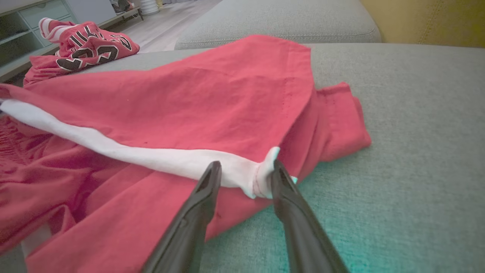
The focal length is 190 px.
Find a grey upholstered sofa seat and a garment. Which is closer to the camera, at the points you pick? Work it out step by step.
Grey upholstered sofa seat: pixel (312, 21), depth ≈ 43.3 cm
Garment: pixel (228, 106), depth ≈ 13.6 cm
Depths: 13.6 < 43.3
Closer: garment
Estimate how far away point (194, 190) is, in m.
0.087
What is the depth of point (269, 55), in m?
0.159
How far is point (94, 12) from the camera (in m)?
1.870
